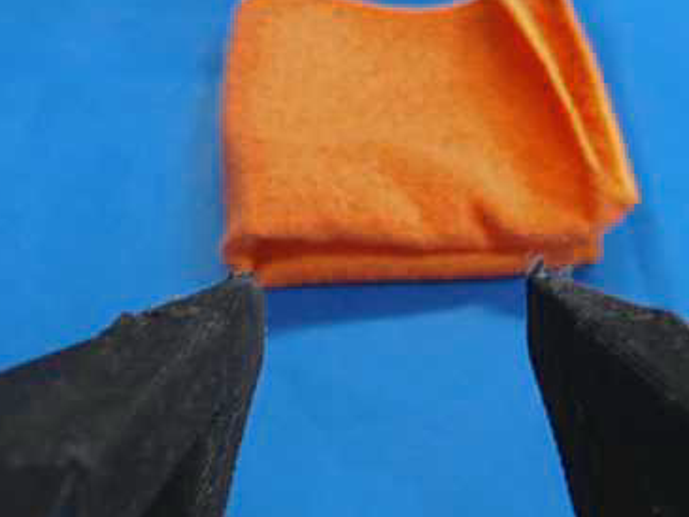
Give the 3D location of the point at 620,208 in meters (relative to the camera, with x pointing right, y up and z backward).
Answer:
(0.095, 0.017, -0.415)

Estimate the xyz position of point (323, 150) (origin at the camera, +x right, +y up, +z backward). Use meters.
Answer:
(-0.008, 0.040, -0.444)

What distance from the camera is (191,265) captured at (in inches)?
17.15

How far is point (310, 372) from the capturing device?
1.320 feet

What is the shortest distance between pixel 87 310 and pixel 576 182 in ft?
0.584

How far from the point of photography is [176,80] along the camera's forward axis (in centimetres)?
50.9

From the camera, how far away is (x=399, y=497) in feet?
1.212

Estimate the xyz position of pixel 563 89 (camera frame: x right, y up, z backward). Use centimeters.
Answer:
(8.1, 6.3, -44.7)

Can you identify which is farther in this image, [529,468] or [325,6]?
[325,6]

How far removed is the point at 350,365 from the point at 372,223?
52 millimetres

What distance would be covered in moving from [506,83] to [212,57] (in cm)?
13.1

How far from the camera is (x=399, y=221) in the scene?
422mm

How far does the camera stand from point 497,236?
1.370 feet

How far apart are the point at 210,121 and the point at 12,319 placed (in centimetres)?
12.2

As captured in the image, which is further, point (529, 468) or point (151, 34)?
point (151, 34)

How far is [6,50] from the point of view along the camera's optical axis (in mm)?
525

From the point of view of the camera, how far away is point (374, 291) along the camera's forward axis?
1.399 feet

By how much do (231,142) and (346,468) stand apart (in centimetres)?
13.6

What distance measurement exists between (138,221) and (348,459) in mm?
131

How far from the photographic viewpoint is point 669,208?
452 millimetres
